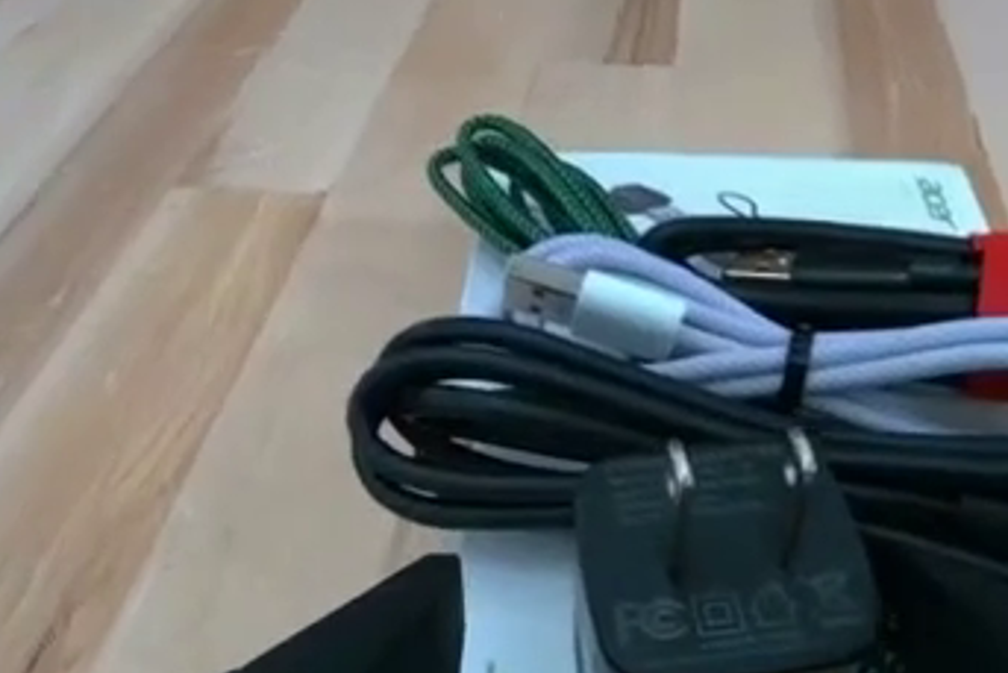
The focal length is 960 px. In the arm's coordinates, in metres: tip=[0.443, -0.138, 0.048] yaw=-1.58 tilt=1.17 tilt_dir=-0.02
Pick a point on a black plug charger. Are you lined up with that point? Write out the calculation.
Black plug charger: pixel (721, 627)
Where the gripper would land if it went straight down: (690, 598)
Offset right in the image ≈ 0.002 m
Offset up in the image ≈ -0.007 m
Image right, in the arm's axes = (cos(yaw), sin(yaw)) = (cos(-1.58), sin(-1.58)) = (-0.009, -1.000)
Image up, in the arm's axes = (-sin(yaw), cos(yaw)) = (1.000, -0.009)
Move = offset right * image right + offset up * image up = 0.002 * (-0.009, -1.000) + (-0.007) * (1.000, -0.009) = (-0.007, -0.002) m
New position = tip + move = (0.443, -0.138) + (-0.007, -0.002) = (0.436, -0.140) m
Distance to move = sqrt((-0.007)^2 + (-0.002)^2) = 0.007 m
Lined up (within 0.02 m)? 0.007 < 0.02, so yes
